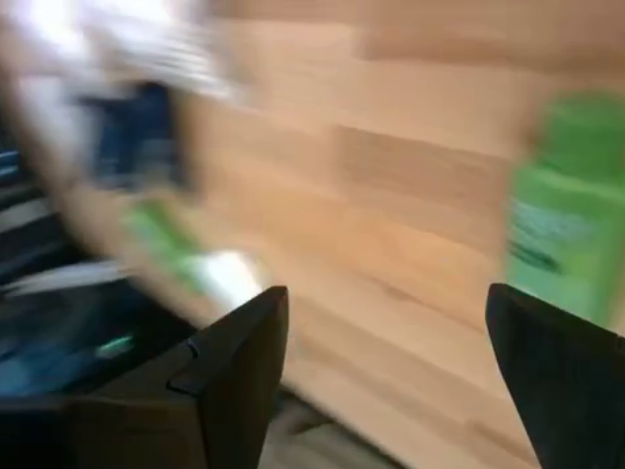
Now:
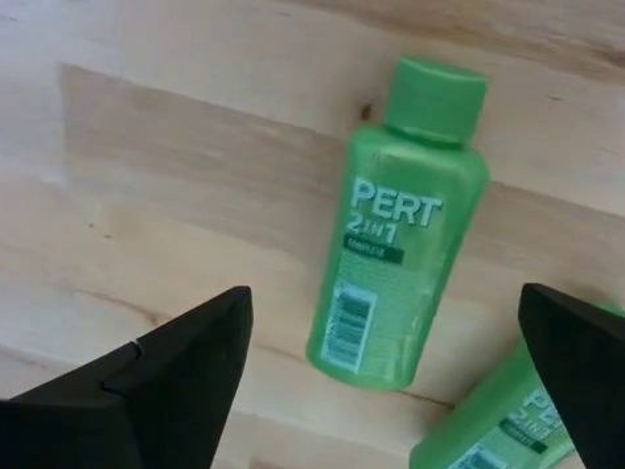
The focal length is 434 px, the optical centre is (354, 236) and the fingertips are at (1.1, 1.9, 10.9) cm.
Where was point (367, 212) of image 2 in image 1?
[529, 229]
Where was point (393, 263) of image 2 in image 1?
[551, 270]
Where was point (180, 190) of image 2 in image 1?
[407, 204]
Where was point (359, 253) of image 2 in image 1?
[523, 260]
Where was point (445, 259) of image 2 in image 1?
[605, 269]
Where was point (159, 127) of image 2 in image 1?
[391, 161]
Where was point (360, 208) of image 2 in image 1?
[522, 225]
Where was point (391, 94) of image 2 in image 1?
[550, 133]
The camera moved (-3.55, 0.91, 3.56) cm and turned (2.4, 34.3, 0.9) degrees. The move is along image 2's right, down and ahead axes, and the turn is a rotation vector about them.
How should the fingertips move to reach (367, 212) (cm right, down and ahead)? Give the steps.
Match in image 1: (529, 229)
Lens distortion: small
With the camera's turn undone = (529, 229) rotated by (-2.4, -34.3, -0.9) degrees = (259, 247)
Shift in x = 259 - 367 = -108 px
Pixels from centre = 259 - 354 = -95 px
Depth = (focal length × move right - pixels from centre × move ahead) / shift = (434 × (-3.55) - (-95) × 3.56) / (-108) = (-1540.7 - (-338.2)) / (-108) = -1202.5 / (-108) = 11.1 cm
Right of the camera = (x - centre x) × depth / focal length = (367 - 354) × 11.1 / 434 = 0.3 cm
Down from the camera = (y - centre y) × depth / focal length = (212 - 236) × 11.1 / 434 = -0.6 cm
From the fingertips = (right, down, depth) - fingertips = (0.3, -0.6, 11.1) - (1.1, 1.9, 10.9) = (-0.8, -2.5, 0.2) cm
Between the fingers? no
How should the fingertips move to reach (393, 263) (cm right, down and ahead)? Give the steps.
Match in image 1: (551, 270)
Lens distortion: small
With the camera's turn undone = (551, 270) rotated by (-2.4, -34.3, -0.9) degrees = (279, 285)
Shift in x = 279 - 393 = -114 px
Pixels from centre = 279 - 354 = -75 px
Depth = (focal length × move right - pixels from centre × move ahead) / shift = (434 × (-3.55) - (-75) × 3.56) / (-114) = (-1540.7 - (-267)) / (-114) = -1273.7 / (-114) = 11.2 cm
Right of the camera = (x - centre x) × depth / focal length = (393 - 354) × 11.2 / 434 = 1.0 cm
Down from the camera = (y - centre y) × depth / focal length = (263 - 236) × 11.2 / 434 = 0.7 cm
From the fingertips = (right, down, depth) - fingertips = (1.0, 0.7, 11.2) - (1.1, 1.9, 10.9) = (-0.1, -1.2, 0.3) cm
Between the fingers? maybe
